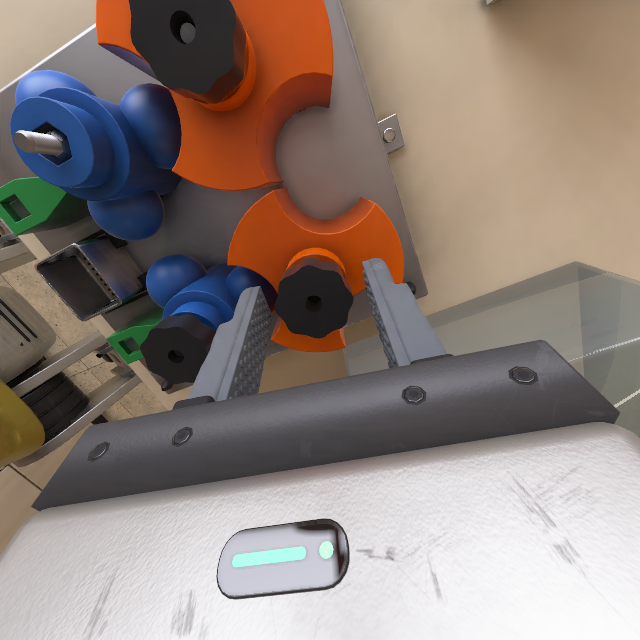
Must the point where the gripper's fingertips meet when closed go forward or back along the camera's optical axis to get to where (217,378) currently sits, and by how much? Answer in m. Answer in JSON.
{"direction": "back", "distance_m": 0.055}

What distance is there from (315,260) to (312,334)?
36mm

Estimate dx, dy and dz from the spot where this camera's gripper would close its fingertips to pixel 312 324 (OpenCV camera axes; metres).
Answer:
(-0.001, 0.018, -0.008)

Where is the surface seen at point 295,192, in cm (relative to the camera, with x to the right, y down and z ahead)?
(-1.8, -9.4, 21.7)

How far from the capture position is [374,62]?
0.707 feet

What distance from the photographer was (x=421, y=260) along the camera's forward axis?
0.278 metres

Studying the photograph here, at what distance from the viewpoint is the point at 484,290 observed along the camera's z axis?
29.1cm

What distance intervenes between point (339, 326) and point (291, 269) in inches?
1.44

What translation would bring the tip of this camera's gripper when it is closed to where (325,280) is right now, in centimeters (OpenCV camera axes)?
(0.5, -0.3, -1.7)

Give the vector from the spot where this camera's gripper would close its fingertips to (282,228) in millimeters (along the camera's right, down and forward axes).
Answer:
(-18, -36, 12)

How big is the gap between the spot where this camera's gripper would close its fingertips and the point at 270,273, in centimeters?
3.8

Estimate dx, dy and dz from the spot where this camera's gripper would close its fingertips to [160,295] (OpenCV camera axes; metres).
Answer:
(-0.104, -0.001, 0.044)

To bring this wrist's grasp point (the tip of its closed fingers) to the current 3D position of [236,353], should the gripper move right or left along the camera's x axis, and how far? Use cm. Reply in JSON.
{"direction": "left", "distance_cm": 2.8}

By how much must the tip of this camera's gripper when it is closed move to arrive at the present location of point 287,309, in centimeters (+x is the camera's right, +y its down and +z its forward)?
(-1.3, 1.0, -1.1)

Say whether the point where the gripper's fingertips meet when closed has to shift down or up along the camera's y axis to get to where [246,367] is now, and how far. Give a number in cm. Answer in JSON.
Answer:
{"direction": "down", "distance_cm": 3.3}

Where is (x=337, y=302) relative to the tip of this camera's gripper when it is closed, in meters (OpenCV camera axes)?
(0.011, 0.007, -0.013)

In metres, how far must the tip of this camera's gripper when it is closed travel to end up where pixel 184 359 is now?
0.080

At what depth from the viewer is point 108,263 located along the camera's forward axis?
0.213m

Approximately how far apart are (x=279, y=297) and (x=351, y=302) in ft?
0.112

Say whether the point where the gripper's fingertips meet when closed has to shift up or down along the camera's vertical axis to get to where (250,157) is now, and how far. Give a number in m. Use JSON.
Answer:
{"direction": "up", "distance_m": 0.067}
